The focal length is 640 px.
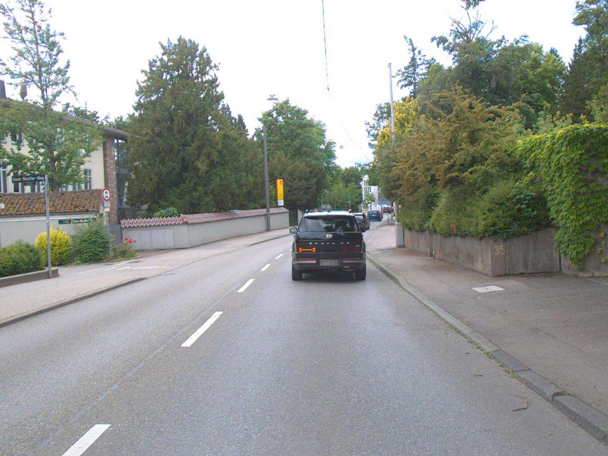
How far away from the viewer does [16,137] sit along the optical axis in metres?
40.6

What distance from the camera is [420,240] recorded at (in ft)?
81.2

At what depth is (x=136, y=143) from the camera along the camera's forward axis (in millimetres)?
47372

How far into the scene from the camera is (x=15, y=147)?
4018 cm

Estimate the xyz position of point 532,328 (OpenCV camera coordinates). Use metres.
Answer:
(2.98, 1.25, 8.26)

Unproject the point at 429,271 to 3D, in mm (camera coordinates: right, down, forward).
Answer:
(3272, 1089, 16612)

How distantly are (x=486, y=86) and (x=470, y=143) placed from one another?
4856 cm

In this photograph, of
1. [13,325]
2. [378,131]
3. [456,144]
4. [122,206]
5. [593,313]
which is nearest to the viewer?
[593,313]

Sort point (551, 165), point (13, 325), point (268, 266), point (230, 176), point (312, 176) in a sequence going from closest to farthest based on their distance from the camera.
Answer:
point (13, 325) → point (551, 165) → point (268, 266) → point (230, 176) → point (312, 176)

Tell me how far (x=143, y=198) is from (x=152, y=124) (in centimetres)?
514

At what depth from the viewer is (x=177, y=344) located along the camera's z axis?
317 inches

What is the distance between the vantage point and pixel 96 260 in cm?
2867

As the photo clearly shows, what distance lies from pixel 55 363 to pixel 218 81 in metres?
41.3

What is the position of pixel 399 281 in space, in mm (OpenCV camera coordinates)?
(2287, 1233, 15315)

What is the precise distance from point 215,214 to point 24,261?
2436 centimetres

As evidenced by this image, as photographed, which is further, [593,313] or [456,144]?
[456,144]

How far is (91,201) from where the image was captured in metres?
31.1

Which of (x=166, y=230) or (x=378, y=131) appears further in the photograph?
(x=378, y=131)

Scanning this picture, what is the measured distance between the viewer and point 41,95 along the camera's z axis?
3654 centimetres

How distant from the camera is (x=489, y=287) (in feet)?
41.0

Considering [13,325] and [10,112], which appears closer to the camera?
[13,325]

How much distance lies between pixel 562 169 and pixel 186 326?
866 cm

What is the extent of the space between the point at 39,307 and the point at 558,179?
1081 centimetres
